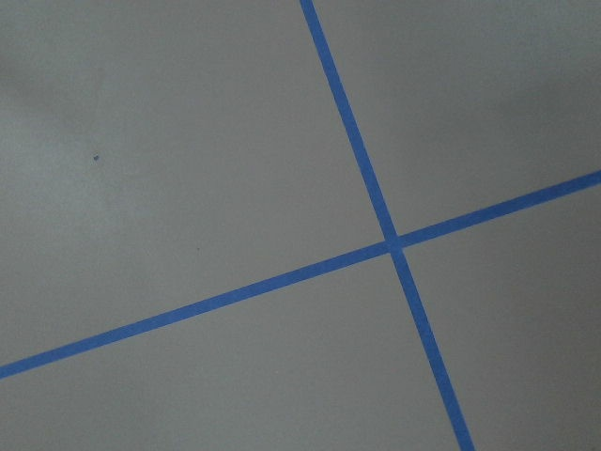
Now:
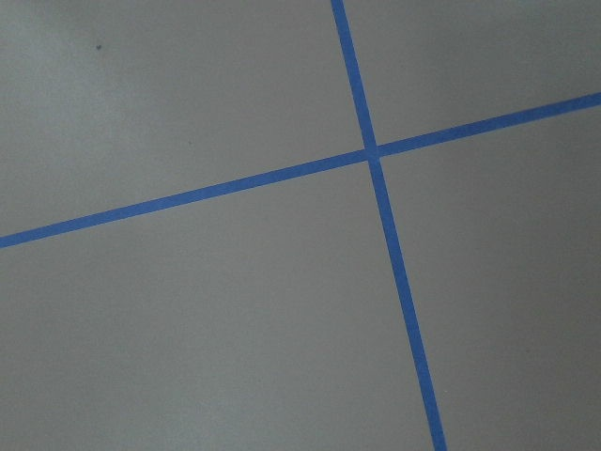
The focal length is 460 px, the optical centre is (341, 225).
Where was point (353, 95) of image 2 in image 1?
[367, 185]
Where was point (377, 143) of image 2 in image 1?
[398, 233]
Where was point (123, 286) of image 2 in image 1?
[136, 412]
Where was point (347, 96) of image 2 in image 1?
[362, 186]
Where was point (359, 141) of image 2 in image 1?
[378, 233]
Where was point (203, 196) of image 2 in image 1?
[217, 306]
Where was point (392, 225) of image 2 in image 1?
[424, 321]
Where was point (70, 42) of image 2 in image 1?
[66, 154]
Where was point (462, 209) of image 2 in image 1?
[497, 296]
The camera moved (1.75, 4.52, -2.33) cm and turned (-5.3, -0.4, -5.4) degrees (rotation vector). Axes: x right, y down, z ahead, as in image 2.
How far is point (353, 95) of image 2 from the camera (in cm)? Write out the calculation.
Same point in image 1: (367, 185)
Lens distortion: small
Corrected for the turn = (367, 185) rotated by (5.3, 0.4, 5.4) degrees = (376, 145)
Parallax in y = 145 − 95 = 50 px
Pixels from centre = 145 − 225 = -80 px
Depth = (focal length × move down − pixels from centre × move ahead) / parallax = (460 × 4.52 − (-80) × (-2.33)) / 50 = (2079.2 − 186.4) / 50 = 1892.8 / 50 = 37.9 cm
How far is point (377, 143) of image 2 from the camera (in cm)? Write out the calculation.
Same point in image 1: (398, 233)
Lens distortion: small
Corrected for the turn = (398, 233) rotated by (5.3, 0.4, 5.4) degrees = (402, 196)
Parallax in y = 196 − 143 = 53 px
Pixels from centre = 196 − 225 = -29 px
Depth = (focal length × move down − pixels from centre × move ahead) / parallax = (460 × 4.52 − (-29) × (-2.33)) / 53 = (2079.2 − 67.57) / 53 = 2011.63 / 53 = 38.0 cm
